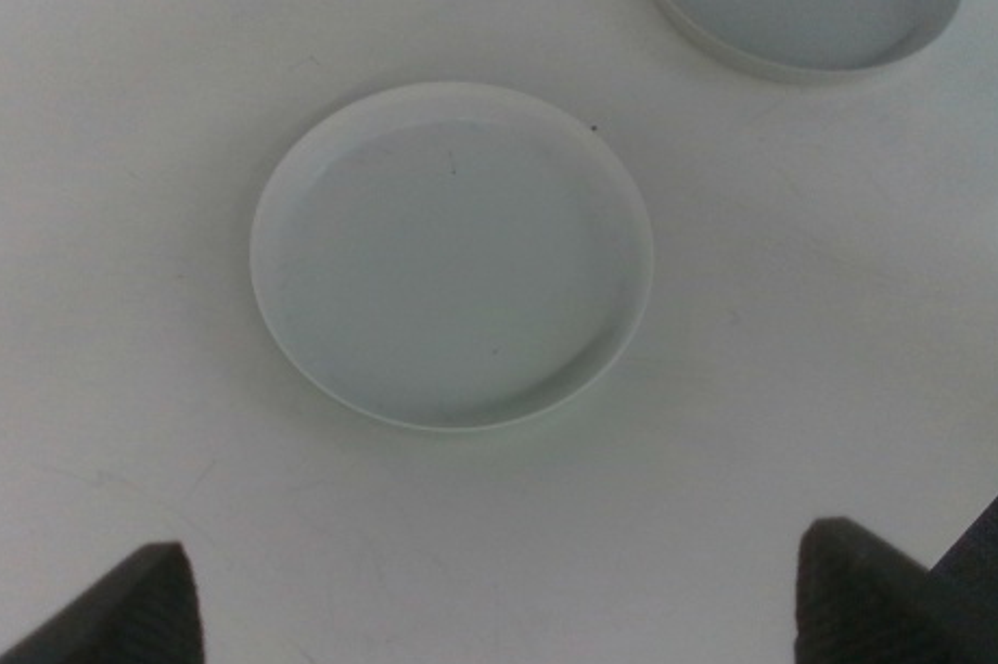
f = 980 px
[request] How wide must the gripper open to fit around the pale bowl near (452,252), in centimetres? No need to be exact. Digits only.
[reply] 19
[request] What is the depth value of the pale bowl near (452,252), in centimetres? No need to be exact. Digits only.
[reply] 47
